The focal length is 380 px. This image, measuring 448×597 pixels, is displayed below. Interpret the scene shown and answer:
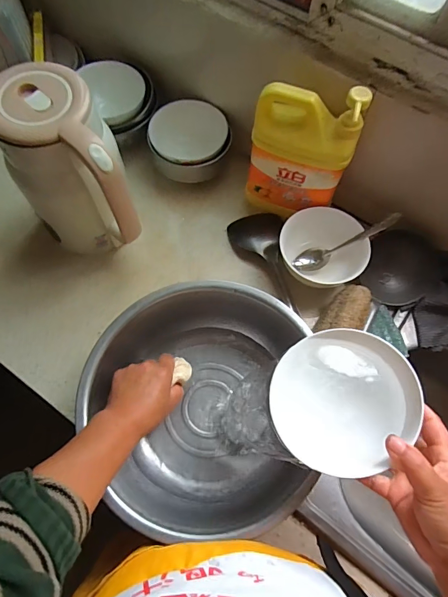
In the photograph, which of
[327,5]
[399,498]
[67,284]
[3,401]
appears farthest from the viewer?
[3,401]

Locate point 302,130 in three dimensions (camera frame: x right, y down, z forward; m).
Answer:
(0.106, -0.227, 0.519)

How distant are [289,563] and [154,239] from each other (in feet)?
1.642

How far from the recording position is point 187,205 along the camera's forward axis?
696 mm

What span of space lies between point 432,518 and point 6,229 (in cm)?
71.8

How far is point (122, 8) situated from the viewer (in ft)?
2.372

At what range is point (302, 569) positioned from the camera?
14.01 inches

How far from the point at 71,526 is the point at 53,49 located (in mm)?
855

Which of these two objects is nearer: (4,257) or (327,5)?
(327,5)

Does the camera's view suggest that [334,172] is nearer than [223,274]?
Yes

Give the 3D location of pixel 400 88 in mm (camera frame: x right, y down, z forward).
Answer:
(222, -263, 479)

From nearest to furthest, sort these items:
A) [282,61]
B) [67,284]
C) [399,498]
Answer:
1. [399,498]
2. [282,61]
3. [67,284]

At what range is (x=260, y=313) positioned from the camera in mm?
507

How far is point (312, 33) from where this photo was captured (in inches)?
19.73

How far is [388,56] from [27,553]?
617 millimetres

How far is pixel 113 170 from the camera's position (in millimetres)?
460

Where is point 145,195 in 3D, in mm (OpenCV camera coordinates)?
(-142, -186, 693)

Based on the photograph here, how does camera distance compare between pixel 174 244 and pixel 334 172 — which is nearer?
pixel 334 172

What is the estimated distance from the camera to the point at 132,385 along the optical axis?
45.6cm

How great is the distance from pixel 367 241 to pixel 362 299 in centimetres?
9.6

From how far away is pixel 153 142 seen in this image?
67.5cm

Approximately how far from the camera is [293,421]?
378mm

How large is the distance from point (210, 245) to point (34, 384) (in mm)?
354
